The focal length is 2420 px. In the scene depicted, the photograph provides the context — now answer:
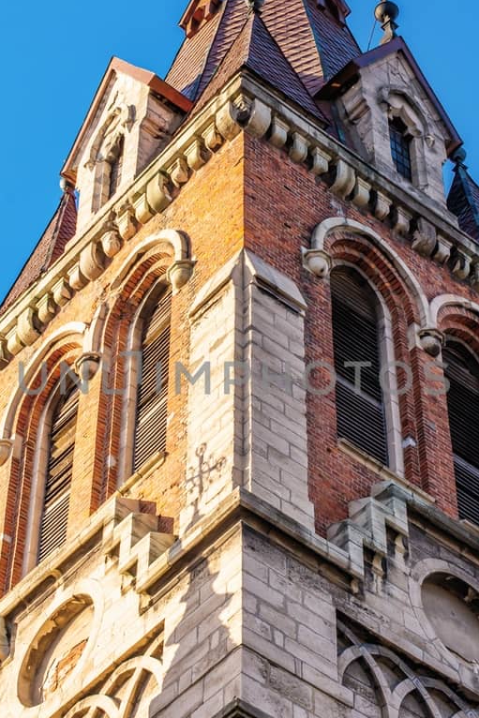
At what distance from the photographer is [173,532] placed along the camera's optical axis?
23.9m

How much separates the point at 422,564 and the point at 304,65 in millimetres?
10588

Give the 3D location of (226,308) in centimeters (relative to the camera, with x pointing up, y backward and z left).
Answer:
(52, -2530, 14)

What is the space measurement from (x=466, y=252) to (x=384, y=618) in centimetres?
773

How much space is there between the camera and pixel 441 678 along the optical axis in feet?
75.8

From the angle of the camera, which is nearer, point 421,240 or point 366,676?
point 366,676

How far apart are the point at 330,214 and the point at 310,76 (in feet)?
16.4

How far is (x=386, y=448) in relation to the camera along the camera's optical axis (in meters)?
26.2

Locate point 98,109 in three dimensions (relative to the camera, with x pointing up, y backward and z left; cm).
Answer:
(343, -3333, 193)

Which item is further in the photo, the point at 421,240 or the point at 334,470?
the point at 421,240

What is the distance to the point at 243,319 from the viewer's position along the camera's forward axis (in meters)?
25.1

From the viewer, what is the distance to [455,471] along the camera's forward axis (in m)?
27.0

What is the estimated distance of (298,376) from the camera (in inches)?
982

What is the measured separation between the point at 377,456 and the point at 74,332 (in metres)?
5.03

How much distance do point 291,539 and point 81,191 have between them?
417 inches

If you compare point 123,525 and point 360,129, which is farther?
point 360,129

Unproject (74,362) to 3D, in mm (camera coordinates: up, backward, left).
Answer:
(-39, -29040, 1977)

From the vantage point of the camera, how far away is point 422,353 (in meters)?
27.7

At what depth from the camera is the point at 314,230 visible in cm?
2751

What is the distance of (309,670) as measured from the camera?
21.5 metres

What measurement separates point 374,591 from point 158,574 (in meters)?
2.09
